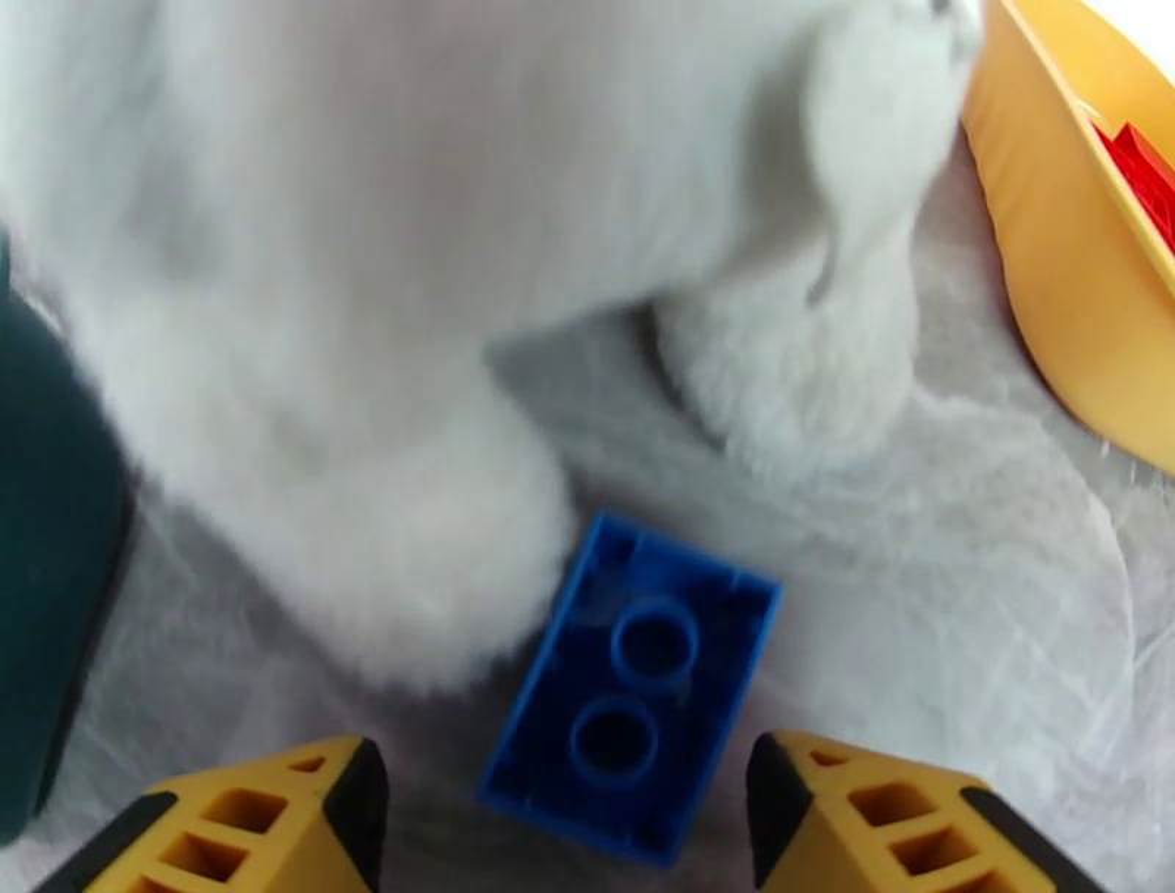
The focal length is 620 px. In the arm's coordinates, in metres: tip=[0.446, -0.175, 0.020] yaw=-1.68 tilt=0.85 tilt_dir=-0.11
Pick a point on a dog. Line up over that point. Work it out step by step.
Dog: pixel (340, 266)
Where the gripper would land: (584, 764)
Offset right in the picture: about -0.018 m
Offset up in the picture: about 0.040 m
Picture right, in the arm's axes = (cos(yaw), sin(yaw)) = (cos(-1.68), sin(-1.68)) = (-0.109, -0.994)
Picture up, in the arm's axes = (-sin(yaw), cos(yaw)) = (0.994, -0.109)
Move = offset right * picture right + offset up * picture up = -0.018 * (-0.109, -0.994) + 0.040 * (0.994, -0.109) = (0.042, 0.014) m
New position = tip + move = (0.446, -0.175) + (0.042, 0.014) = (0.488, -0.161) m
Distance to move = sqrt(0.042^2 + 0.014^2) = 0.044 m
Lined up before moving (within 0.02 m)? 0.044 >= 0.02, so no
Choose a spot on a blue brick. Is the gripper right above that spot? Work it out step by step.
Blue brick: pixel (633, 686)
Where the gripper would land: (584, 764)
Offset right in the picture: about 0.008 m
Offset up in the picture: about 0.013 m
Picture right, in the arm's axes = (cos(yaw), sin(yaw)) = (cos(-1.68), sin(-1.68)) = (-0.109, -0.994)
Picture up, in the arm's axes = (-sin(yaw), cos(yaw)) = (0.994, -0.109)
Move = offset right * picture right + offset up * picture up = 0.008 * (-0.109, -0.994) + 0.013 * (0.994, -0.109) = (0.012, -0.009) m
New position = tip + move = (0.446, -0.175) + (0.012, -0.009) = (0.458, -0.184) m
Distance to move = sqrt(0.012^2 + (-0.009)^2) = 0.015 m
Lined up (within 0.02 m)? 0.015 < 0.02, so yes
